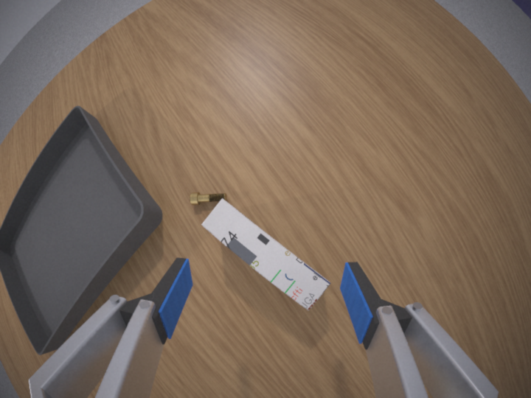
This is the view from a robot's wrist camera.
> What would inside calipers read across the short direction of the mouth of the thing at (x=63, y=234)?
about 19.9 centimetres
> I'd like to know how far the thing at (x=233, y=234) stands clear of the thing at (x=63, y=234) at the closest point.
about 6.4 centimetres
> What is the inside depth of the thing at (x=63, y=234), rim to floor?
about 3.5 centimetres
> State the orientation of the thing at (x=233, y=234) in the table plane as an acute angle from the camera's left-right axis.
about 38 deg
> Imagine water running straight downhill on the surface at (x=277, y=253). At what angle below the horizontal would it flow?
about 0 deg
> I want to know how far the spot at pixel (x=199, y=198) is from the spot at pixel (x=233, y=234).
about 7.1 centimetres
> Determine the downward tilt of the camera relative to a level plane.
about 78 deg
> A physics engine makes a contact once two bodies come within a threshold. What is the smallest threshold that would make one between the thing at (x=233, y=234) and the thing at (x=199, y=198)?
about 1.1 centimetres
